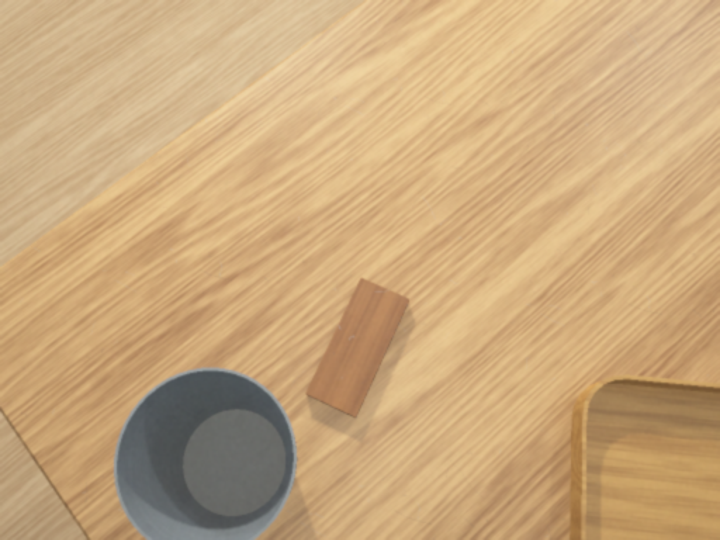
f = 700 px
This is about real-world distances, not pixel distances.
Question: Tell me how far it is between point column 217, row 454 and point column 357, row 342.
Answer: About 0.084 m.

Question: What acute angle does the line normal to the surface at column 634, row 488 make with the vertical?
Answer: About 0 degrees.

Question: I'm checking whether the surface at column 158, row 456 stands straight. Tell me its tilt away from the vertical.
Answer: About 11 degrees.

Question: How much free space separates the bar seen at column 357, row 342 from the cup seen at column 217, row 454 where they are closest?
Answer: About 0.018 m.

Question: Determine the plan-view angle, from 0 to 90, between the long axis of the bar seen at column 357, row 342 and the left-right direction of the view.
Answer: About 65 degrees.

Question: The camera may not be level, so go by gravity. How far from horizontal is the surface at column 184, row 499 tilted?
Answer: About 77 degrees.

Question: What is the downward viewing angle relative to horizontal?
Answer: About 74 degrees.

